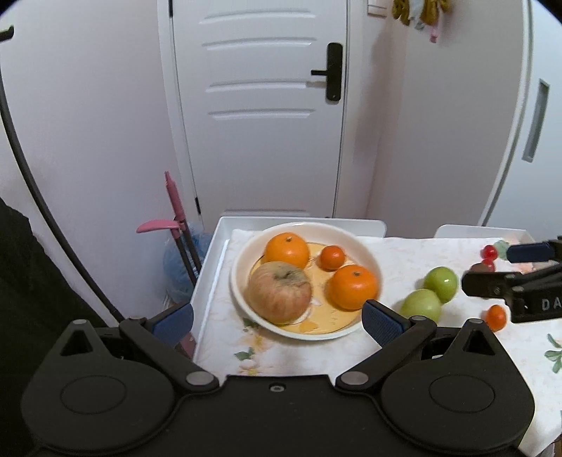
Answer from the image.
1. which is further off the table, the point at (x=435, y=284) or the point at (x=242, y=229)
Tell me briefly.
Of the point at (x=435, y=284) and the point at (x=242, y=229), the point at (x=435, y=284) is higher.
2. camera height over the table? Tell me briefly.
The camera is 0.281 m above the table.
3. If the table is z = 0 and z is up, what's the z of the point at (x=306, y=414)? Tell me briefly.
The point at (x=306, y=414) is 0.220 m above the table.
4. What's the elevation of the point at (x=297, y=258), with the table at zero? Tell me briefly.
Relative to the table, the height of the point at (x=297, y=258) is 0.034 m.
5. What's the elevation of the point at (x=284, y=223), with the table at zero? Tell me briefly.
The point at (x=284, y=223) is 0.023 m above the table.
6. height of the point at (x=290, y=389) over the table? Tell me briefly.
Relative to the table, the height of the point at (x=290, y=389) is 0.215 m.
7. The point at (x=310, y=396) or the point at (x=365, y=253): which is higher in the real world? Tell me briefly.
Of the point at (x=310, y=396) and the point at (x=365, y=253), the point at (x=310, y=396) is higher.
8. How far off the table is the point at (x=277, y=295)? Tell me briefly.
Measured up from the table, the point at (x=277, y=295) is at 0.062 m.
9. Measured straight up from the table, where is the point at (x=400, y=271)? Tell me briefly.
The point at (x=400, y=271) is 0.000 m above the table.
